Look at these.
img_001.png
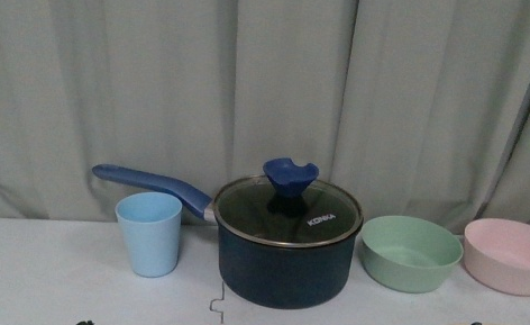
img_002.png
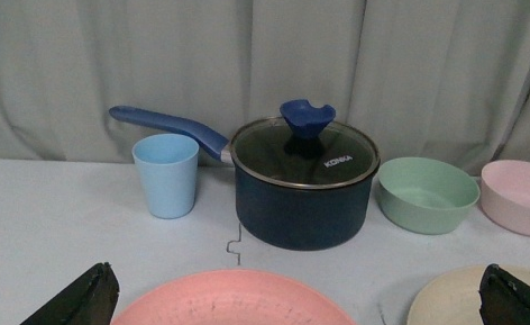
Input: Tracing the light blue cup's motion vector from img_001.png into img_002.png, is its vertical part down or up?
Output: up
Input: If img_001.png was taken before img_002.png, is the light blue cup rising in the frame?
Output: yes
